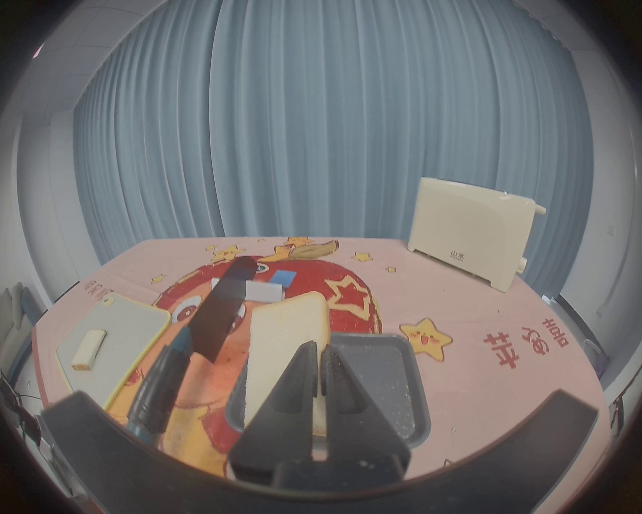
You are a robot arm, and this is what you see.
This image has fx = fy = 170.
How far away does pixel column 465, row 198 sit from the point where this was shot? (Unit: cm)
About 23.3 centimeters.
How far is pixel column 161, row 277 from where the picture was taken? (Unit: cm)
28.7 centimeters or so.
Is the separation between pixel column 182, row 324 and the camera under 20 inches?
Yes
